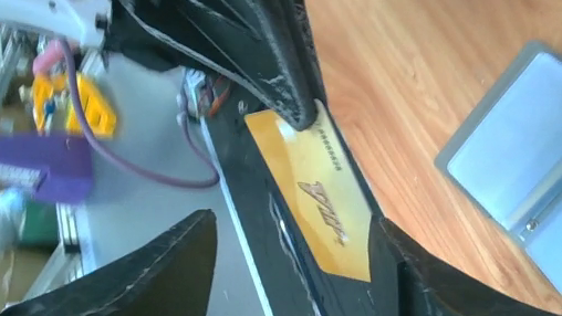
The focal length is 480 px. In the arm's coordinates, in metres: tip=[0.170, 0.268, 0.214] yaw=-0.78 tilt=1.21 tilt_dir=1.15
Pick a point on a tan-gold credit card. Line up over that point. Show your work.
Tan-gold credit card: pixel (322, 199)
Going straight down, the gripper lands at: (522, 237)
Gap right in the picture ≈ -0.026 m
Gap up in the picture ≈ 0.014 m
Picture right, in the arm's axes = (cos(yaw), sin(yaw)) = (cos(-0.78), sin(-0.78)) = (0.711, -0.703)
Picture up, in the arm's axes = (-sin(yaw), cos(yaw)) = (0.703, 0.711)
Move = gap right · picture right + gap up · picture up = -0.026 · (0.711, -0.703) + 0.014 · (0.703, 0.711) = (-0.009, 0.028) m
Target = tip + move = (0.170, 0.268) + (-0.009, 0.028) = (0.161, 0.296) m
Length of the move = √((-0.009)² + 0.028²) = 0.029 m
Already lined up (within 0.02 m)? 0.029 ≥ 0.02, so no
